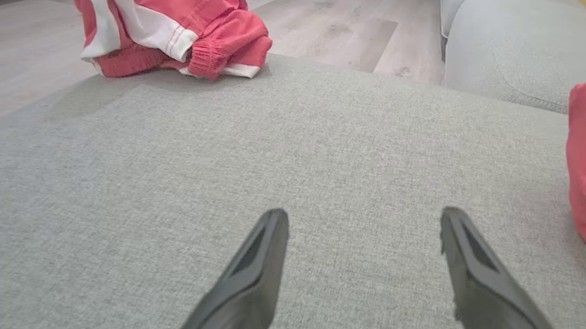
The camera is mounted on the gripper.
- camera-to-point 314,104 distance (mm): 343
- depth offset point 379,152 relative to point 104,311 (mm): 100
- shallower of point 541,13 and point 382,279: point 382,279
